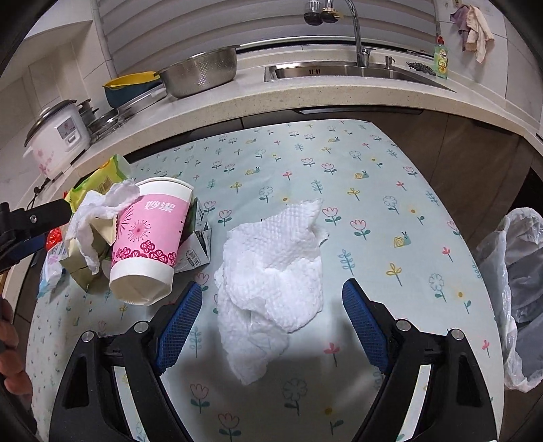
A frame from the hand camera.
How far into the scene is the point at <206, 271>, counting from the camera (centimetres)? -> I'd estimate 18.0 centimetres.
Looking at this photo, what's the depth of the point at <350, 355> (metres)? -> I'd estimate 0.115 metres.
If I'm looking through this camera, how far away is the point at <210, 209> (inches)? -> The point at <210, 209> sits about 9.2 inches away.
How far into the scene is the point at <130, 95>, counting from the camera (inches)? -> Somewhere near 21.2 inches.
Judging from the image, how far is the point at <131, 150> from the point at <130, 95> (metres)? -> Best guess: 0.419 metres.
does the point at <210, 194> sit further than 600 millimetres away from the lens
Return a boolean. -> false
